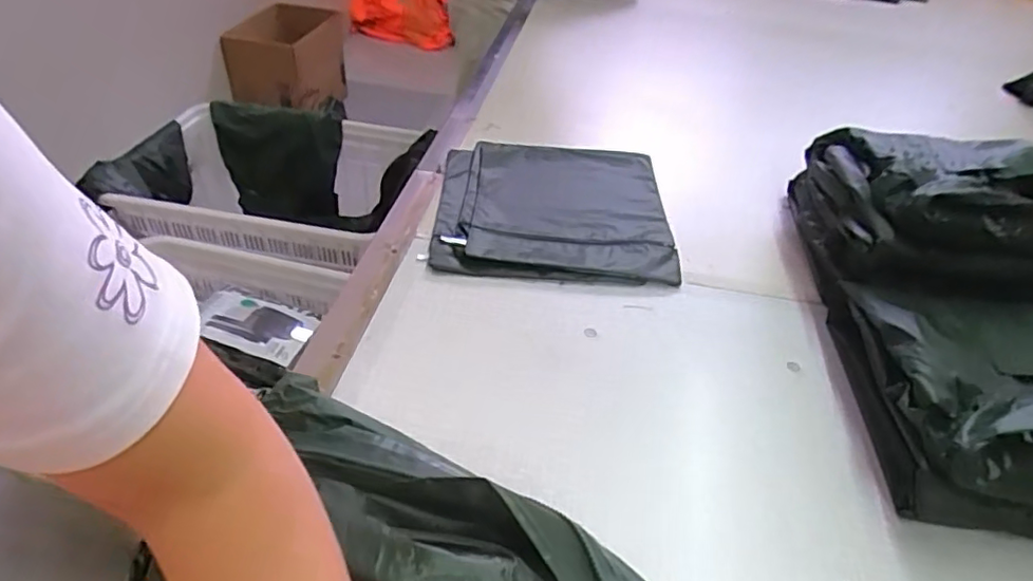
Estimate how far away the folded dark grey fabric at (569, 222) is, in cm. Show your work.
Edge pixels: (432, 230), (676, 246)
True size ≈ 34.0 cm
Apparent size = √((676 − 432)² + (246 − 230)²) = 245 px
Focal length ≈ 620 px
Depth = focal length × true size ÷ apparent size = 620 × 34.0 ÷ 245 = 86.0 cm
